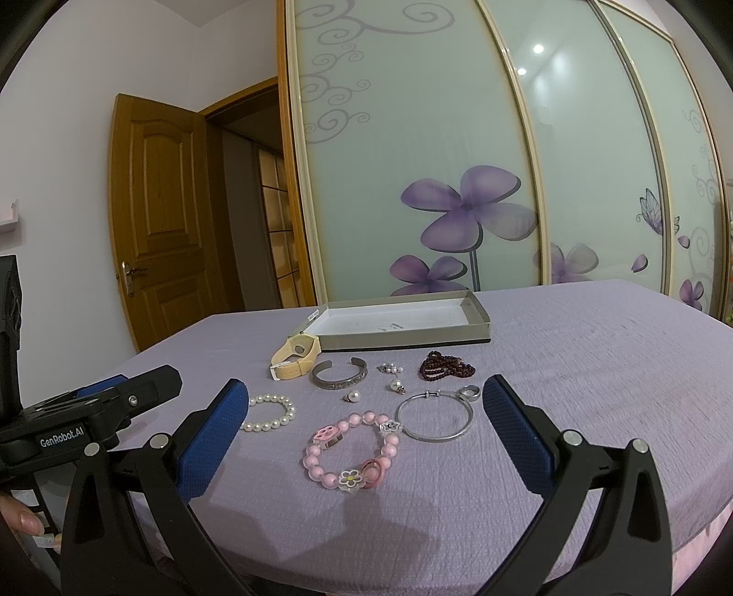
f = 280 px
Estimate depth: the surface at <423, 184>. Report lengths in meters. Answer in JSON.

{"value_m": 0.824}

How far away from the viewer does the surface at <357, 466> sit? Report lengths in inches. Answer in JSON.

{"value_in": 6.7}

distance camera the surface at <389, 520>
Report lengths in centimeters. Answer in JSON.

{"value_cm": 12.3}

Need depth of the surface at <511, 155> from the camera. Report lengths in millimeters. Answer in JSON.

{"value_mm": 743}

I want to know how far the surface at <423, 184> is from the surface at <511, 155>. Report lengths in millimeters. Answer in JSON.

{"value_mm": 324}

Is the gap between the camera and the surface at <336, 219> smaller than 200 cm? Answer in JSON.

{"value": true}

